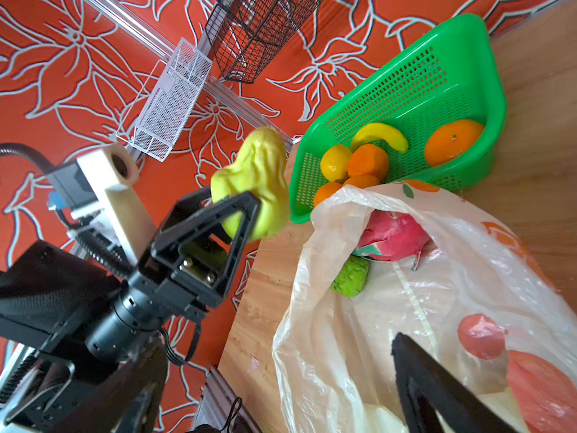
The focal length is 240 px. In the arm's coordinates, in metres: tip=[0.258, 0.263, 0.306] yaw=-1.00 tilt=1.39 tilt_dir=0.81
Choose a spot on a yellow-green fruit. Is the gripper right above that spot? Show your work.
Yellow-green fruit: pixel (256, 172)
Spot straight below the gripper: (532, 419)
Gap right in the image ≈ -0.022 m
Gap up in the image ≈ 0.129 m
Image right, in the arm's axes = (cos(yaw), sin(yaw)) = (cos(-1.00), sin(-1.00)) = (0.540, -0.841)
Image up, in the arm's axes = (-sin(yaw), cos(yaw)) = (0.841, 0.540)
Move = gap right × image right + gap up × image up = -0.022 × (0.540, -0.841) + 0.129 × (0.841, 0.540) = (0.097, 0.088) m
Target = tip + move = (0.258, 0.263) + (0.097, 0.088) = (0.355, 0.351) m
Length of the move = √(0.097² + 0.088²) = 0.131 m
Lined up (within 0.02 m)? 0.131 ≥ 0.02, so no
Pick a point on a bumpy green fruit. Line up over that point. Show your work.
Bumpy green fruit: pixel (349, 281)
Spot straight below the gripper: (532, 419)
Gap right in the image ≈ -0.120 m
Gap up in the image ≈ 0.167 m
Image right, in the arm's axes = (cos(yaw), sin(yaw)) = (cos(-1.00), sin(-1.00)) = (0.540, -0.841)
Image up, in the arm's axes = (-sin(yaw), cos(yaw)) = (0.841, 0.540)
Move = gap right × image right + gap up × image up = -0.120 × (0.540, -0.841) + 0.167 × (0.841, 0.540) = (0.076, 0.191) m
Target = tip + move = (0.258, 0.263) + (0.076, 0.191) = (0.334, 0.454) m
Length of the move = √(0.076² + 0.191²) = 0.206 m
Lined up to begin with (within 0.02 m)? 0.206 ≥ 0.02, so no
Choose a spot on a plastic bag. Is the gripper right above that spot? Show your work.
Plastic bag: pixel (325, 340)
Spot straight below the gripper: (532, 419)
Gap right in the image ≈ -0.179 m
Gap up in the image ≈ 0.102 m
Image right, in the arm's axes = (cos(yaw), sin(yaw)) = (cos(-1.00), sin(-1.00)) = (0.540, -0.841)
Image up, in the arm's axes = (-sin(yaw), cos(yaw)) = (0.841, 0.540)
Move = gap right × image right + gap up × image up = -0.179 × (0.540, -0.841) + 0.102 × (0.841, 0.540) = (-0.011, 0.206) m
Target = tip + move = (0.258, 0.263) + (-0.011, 0.206) = (0.247, 0.469) m
Length of the move = √((-0.011)² + 0.206²) = 0.206 m
Lined up (within 0.02 m)? 0.206 ≥ 0.02, so no
